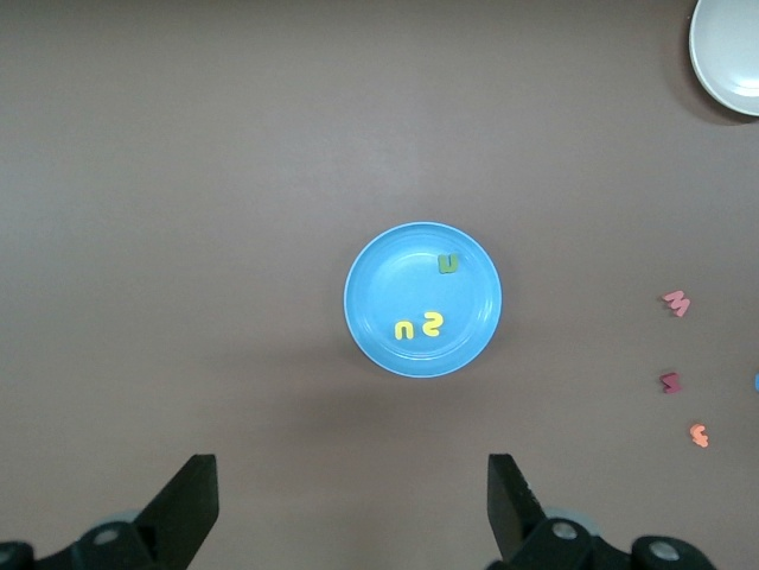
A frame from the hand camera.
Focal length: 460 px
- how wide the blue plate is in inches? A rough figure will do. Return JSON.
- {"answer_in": 8}
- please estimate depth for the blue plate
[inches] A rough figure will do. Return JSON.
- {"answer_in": 23}
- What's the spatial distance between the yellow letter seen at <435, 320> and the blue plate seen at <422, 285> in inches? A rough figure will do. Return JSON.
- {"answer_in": 2}
